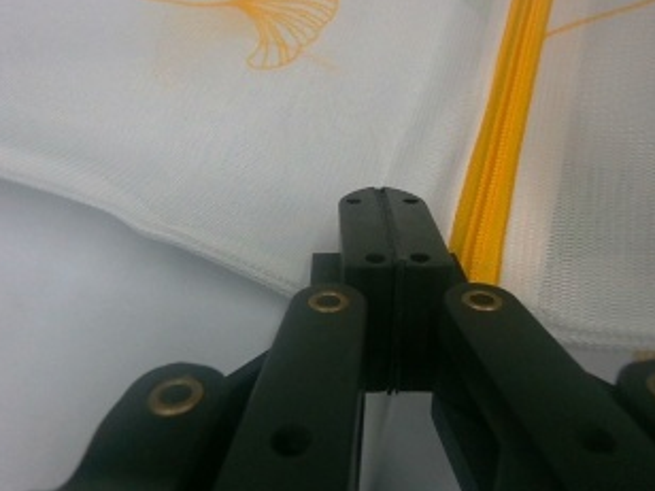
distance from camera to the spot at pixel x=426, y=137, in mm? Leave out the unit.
112
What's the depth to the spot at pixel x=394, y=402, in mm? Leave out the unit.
84
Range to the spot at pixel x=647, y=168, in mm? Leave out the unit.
103
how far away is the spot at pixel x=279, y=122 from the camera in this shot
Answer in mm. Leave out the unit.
115
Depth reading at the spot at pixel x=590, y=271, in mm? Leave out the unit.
93
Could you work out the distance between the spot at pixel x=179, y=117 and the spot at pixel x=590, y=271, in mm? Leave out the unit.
101
